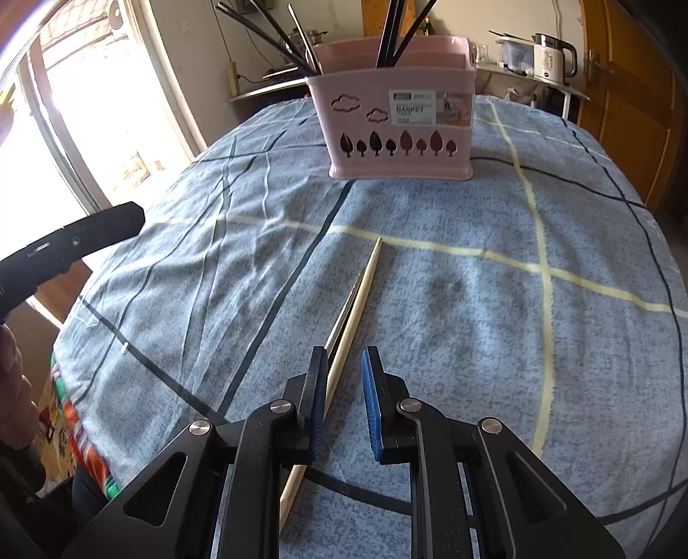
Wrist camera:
depth to the pink plastic utensil basket at (400, 125): 20 cm
depth to the spot at pixel (314, 436): 7 cm
measured depth of the blue checked tablecloth at (473, 301): 14 cm
the spot at pixel (199, 152) camera range: 122 cm
farther-by the spot at pixel (323, 164) vs the spot at pixel (468, 105): 12 cm
camera depth of the spot at pixel (201, 357): 16 cm
camera-to-spot at pixel (415, 428) distance: 7 cm
distance camera to the spot at pixel (156, 231): 28 cm
